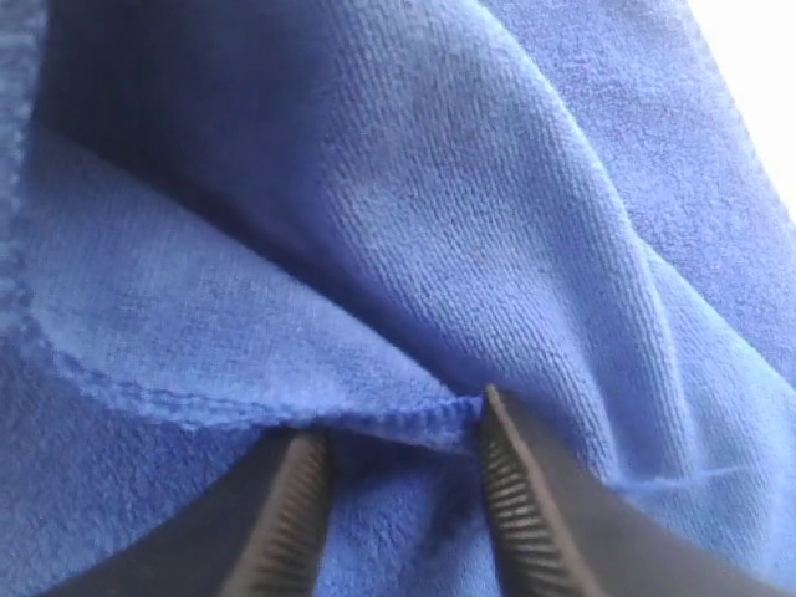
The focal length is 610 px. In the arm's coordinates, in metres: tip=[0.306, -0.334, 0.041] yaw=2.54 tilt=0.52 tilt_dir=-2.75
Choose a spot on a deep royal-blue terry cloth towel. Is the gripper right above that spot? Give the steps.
Deep royal-blue terry cloth towel: at (412, 224)
Going straight down, the gripper lands at: (404, 434)
Offset right in the picture: about -0.004 m
Offset up in the picture: about 0.038 m
Picture right, in the arm's axes = (cos(yaw), sin(yaw)) = (cos(2.54), sin(2.54)) = (-0.824, 0.566)
Picture up, in the arm's axes = (-sin(yaw), cos(yaw)) = (-0.566, -0.824)
Move = offset right * picture right + offset up * picture up = -0.004 * (-0.824, 0.566) + 0.038 * (-0.566, -0.824) = (-0.018, -0.034) m
Goal = tip + move = (0.306, -0.334) + (-0.018, -0.034) = (0.288, -0.368) m
Distance to move = sqrt((-0.018)^2 + (-0.034)^2) = 0.038 m
Lined up (within 0.02 m)? 0.038 >= 0.02, so no
